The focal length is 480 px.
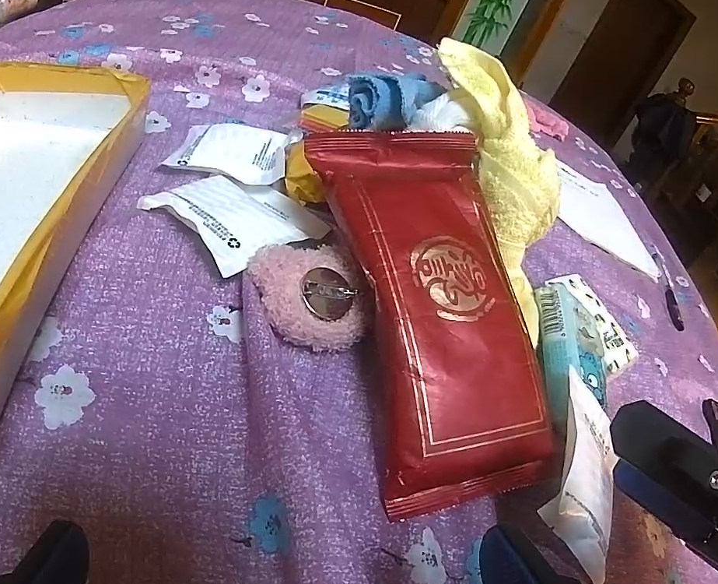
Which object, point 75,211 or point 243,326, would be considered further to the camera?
point 243,326

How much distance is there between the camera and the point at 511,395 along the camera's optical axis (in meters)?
0.182

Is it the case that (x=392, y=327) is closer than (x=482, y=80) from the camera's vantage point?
Yes

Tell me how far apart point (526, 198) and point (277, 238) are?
12.9cm

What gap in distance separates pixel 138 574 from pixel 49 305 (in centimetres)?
12.0

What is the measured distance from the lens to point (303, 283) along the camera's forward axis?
0.200 meters

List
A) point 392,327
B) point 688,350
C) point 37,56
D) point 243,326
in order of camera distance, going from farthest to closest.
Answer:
point 688,350 → point 37,56 → point 243,326 → point 392,327

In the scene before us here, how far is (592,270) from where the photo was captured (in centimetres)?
38.2

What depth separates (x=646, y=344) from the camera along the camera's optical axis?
357 mm

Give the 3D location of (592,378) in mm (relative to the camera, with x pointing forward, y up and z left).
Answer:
(233, -40, -127)

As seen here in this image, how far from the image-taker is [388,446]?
0.173 meters

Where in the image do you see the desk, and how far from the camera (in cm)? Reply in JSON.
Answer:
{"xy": [167, 440], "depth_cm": 15.1}

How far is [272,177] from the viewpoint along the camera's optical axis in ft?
0.883

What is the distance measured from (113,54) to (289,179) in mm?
195

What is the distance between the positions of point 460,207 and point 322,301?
3.15 inches

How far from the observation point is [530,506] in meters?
0.189

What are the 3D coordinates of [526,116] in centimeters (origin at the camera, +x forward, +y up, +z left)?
(25.6, 10.5, -9.9)

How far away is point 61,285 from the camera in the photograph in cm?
18.0
